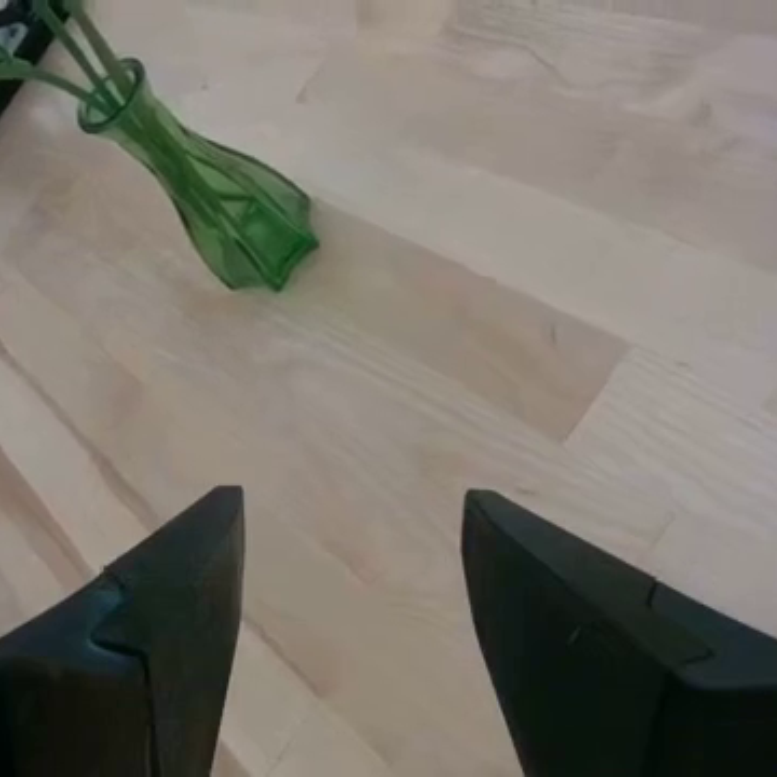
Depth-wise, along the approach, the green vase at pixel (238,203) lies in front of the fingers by 0.25m.
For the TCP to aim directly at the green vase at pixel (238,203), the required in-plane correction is 0.04m to the left and 0.02m up.
